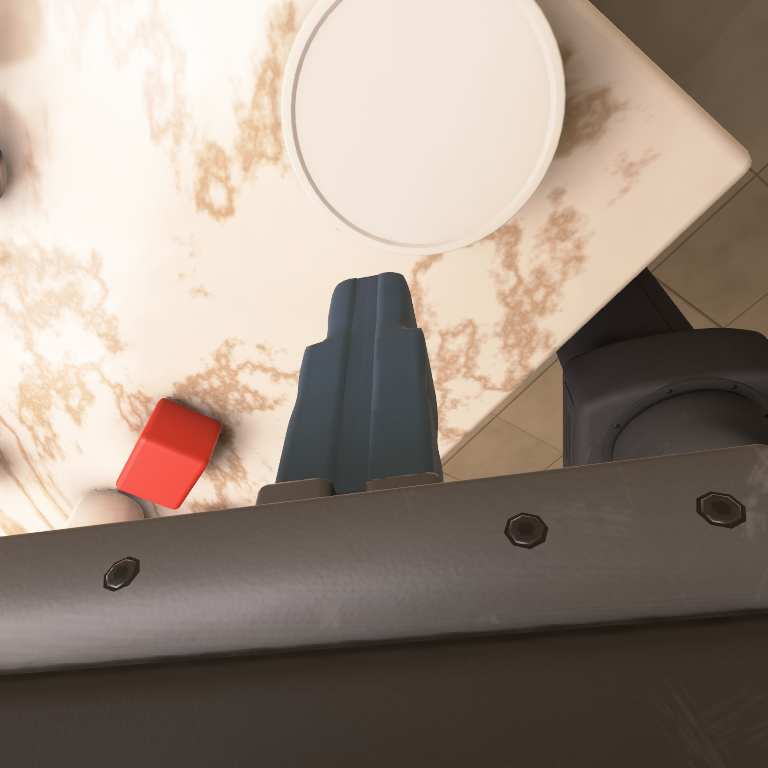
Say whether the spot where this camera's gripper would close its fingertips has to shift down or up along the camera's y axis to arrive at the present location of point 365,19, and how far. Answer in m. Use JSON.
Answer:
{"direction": "up", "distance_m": 0.142}

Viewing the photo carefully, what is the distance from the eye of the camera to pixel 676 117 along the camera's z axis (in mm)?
335

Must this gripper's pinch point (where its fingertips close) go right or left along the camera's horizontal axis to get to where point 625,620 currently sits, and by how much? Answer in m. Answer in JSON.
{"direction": "right", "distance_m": 0.026}

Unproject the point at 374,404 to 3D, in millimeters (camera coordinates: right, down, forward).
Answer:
(-2, 4, 104)

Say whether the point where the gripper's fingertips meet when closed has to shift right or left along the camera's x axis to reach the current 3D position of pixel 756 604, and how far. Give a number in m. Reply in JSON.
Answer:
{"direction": "right", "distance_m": 0.037}

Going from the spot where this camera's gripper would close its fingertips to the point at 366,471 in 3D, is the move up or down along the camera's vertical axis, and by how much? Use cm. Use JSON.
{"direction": "down", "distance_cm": 3.7}

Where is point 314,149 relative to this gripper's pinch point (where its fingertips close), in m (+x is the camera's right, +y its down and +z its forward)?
(-0.034, -0.099, 0.128)

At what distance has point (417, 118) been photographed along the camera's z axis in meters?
0.271

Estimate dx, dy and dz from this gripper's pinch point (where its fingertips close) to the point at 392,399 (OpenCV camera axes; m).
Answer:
(0.004, 0.025, -0.049)

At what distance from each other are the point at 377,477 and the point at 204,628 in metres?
0.036

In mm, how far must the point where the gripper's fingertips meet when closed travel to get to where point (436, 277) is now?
264

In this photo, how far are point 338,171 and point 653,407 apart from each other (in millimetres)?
420

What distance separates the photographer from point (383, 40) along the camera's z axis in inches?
9.86

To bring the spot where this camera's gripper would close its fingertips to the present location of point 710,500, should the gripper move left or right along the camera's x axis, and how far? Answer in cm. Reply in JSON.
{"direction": "right", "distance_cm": 3.8}

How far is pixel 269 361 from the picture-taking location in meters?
0.460

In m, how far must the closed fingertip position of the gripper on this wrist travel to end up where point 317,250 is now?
0.258

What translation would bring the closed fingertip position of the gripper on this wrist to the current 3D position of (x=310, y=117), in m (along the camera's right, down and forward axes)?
(-0.034, -0.111, 0.119)

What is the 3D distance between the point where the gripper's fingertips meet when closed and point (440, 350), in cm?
30.0

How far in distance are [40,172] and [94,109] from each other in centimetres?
6.3

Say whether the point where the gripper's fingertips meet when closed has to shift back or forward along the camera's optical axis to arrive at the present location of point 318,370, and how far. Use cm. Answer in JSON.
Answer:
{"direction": "back", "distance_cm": 3.7}
